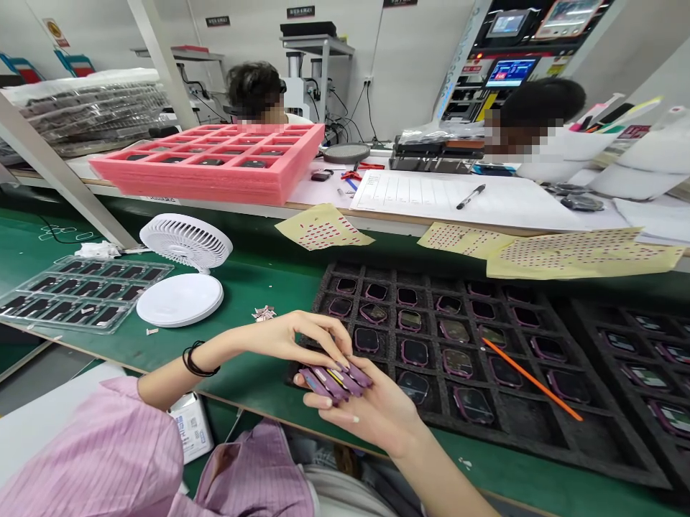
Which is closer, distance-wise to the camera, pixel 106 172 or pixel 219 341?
pixel 219 341

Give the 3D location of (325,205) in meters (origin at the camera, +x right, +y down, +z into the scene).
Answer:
(-0.033, -0.113, 0.367)

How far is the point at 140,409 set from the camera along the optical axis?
194 millimetres

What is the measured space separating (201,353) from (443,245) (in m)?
0.40

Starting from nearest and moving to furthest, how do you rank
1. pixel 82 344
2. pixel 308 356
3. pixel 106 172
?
pixel 308 356
pixel 106 172
pixel 82 344

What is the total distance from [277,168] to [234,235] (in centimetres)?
82.7

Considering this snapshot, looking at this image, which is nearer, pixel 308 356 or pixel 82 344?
pixel 308 356

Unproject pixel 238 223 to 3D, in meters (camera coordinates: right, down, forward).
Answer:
(-0.474, -0.210, 0.960)

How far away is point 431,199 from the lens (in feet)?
1.32

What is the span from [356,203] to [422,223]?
0.350 feet

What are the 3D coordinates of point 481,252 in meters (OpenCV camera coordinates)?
(0.210, -0.011, 0.410)

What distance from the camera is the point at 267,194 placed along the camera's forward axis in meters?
0.33

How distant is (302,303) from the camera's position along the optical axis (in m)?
0.50

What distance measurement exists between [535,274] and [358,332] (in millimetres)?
315

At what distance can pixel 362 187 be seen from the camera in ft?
1.40

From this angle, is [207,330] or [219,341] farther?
[207,330]

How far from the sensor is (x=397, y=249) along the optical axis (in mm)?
594

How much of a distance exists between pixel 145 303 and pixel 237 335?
0.32 metres

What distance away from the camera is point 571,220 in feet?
1.24

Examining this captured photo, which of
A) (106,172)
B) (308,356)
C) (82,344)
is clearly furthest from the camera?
(82,344)

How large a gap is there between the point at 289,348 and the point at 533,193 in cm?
50.5

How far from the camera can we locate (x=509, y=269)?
0.44 meters

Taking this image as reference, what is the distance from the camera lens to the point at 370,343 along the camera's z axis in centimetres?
39.4
